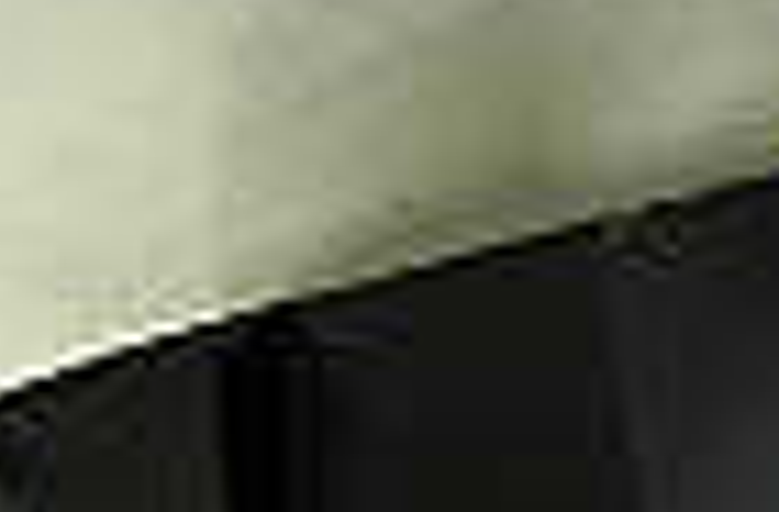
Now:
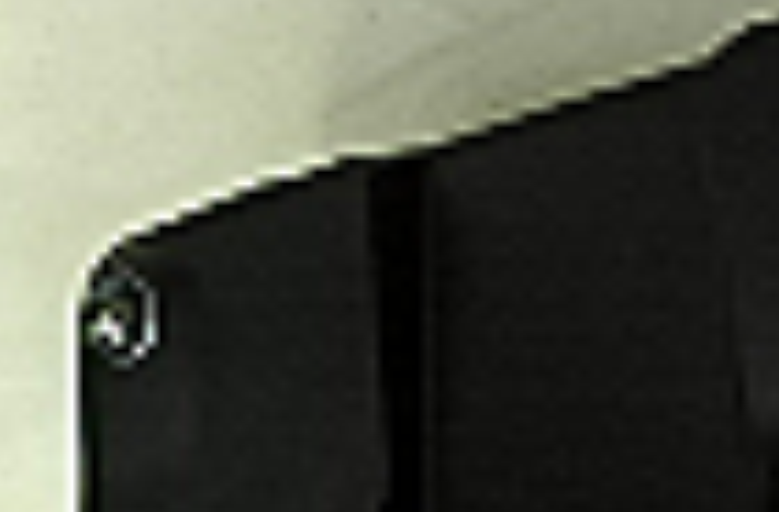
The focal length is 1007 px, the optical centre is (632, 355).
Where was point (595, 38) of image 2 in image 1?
[511, 120]
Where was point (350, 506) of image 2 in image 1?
out of view
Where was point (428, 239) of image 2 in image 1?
[295, 423]
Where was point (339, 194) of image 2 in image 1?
[182, 379]
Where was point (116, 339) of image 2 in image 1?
out of view
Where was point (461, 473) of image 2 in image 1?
out of view
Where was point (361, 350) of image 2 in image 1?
out of view
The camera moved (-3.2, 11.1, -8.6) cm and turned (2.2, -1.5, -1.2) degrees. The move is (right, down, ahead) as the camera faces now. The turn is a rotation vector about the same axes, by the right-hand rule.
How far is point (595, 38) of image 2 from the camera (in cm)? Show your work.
Match in image 1: (511, 120)
Lens distortion: small
With the camera's turn undone = (511, 120) rotated by (-2.2, 1.5, 1.2) degrees = (543, 159)
Parallax in y = 159 - 38 = 121 px
Pixels from centre = 159 - 355 = -196 px
Depth = (focal length · move down - pixels from centre · move ahead) / parallax = (1007 · 11.1 - (-196) · (-8.6)) / 121 = (11177.7 - 1685.6) / 121 = 9492.1 / 121 = 78.4 cm
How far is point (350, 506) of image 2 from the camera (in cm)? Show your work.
Match in image 1: out of view, so can't triangulate
Depth by eye ≈ 50.9 cm
